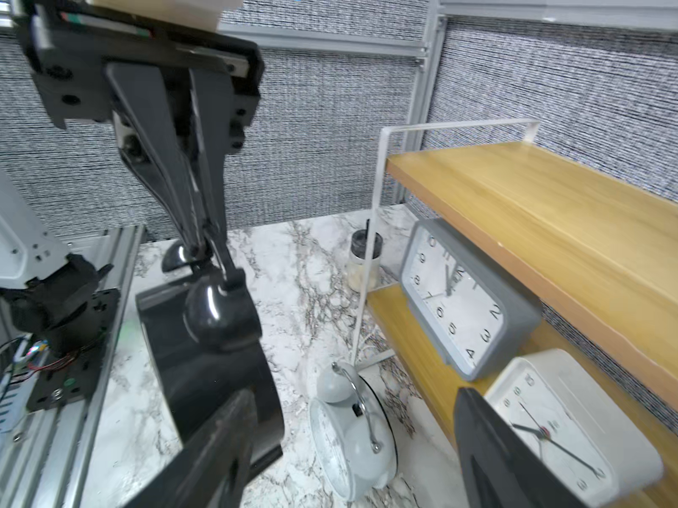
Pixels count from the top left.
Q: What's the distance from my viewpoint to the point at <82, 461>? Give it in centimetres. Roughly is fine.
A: 37
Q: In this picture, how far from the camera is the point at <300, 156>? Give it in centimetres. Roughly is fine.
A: 78
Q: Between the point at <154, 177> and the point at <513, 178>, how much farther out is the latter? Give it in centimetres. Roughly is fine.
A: 10
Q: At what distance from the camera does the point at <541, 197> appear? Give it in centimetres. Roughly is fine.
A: 21
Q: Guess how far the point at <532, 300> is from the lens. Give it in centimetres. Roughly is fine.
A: 23
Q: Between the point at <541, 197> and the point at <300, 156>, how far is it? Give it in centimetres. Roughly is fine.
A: 66
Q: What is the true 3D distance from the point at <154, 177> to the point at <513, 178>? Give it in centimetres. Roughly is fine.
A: 26
